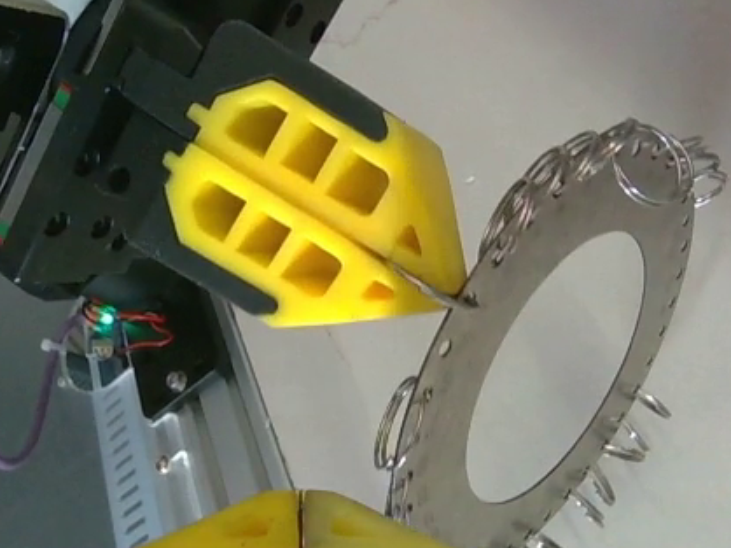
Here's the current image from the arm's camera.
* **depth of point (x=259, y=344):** 407 mm
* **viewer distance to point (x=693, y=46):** 337 mm
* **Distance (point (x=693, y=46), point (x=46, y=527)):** 473 mm
